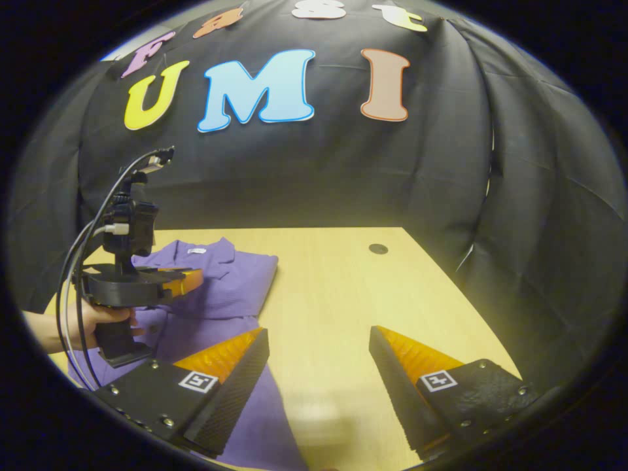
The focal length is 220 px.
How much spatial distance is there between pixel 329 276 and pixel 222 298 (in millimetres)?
225

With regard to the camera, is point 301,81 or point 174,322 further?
point 301,81

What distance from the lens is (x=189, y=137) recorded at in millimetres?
495

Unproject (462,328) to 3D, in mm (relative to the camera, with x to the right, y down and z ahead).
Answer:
(267, 190, 275)

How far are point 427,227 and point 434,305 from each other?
0.38 metres

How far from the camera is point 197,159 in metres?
0.53

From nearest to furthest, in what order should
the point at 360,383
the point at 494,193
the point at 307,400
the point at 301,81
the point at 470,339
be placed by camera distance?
the point at 307,400 → the point at 360,383 → the point at 470,339 → the point at 301,81 → the point at 494,193

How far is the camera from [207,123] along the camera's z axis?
47.9 cm

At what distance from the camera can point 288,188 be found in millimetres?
594

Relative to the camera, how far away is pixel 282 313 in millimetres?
340

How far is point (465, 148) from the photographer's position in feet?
1.55

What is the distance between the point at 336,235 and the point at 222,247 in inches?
12.77

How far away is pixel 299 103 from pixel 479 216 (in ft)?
2.23

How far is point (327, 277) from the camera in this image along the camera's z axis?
43.7 centimetres

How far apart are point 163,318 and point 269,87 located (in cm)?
65.6

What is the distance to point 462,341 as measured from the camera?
0.25 meters

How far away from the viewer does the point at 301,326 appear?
31.3cm

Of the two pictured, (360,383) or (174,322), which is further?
(174,322)

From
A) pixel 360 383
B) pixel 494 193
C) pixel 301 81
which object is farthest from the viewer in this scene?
pixel 494 193

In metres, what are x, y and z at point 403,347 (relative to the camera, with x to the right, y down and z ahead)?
(0.054, 0.076, 0.101)

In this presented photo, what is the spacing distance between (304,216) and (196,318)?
450 millimetres

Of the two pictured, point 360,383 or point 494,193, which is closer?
point 360,383

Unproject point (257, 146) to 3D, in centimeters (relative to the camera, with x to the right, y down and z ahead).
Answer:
(-15.8, -27.9, 52.3)
